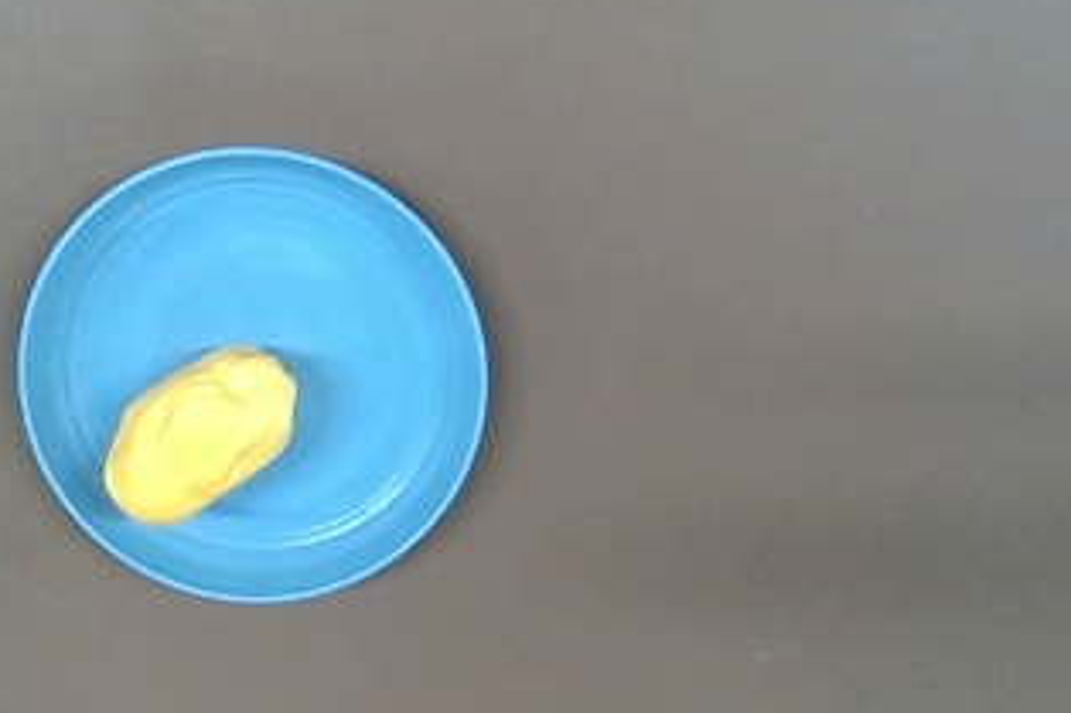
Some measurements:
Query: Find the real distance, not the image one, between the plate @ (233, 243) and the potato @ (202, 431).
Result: 8.7 cm
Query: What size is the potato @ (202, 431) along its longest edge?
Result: 8.7 cm
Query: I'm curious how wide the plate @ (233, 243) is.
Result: 20.1 cm
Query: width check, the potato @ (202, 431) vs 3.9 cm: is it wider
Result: Yes
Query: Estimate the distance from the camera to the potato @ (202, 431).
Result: 53.2 cm
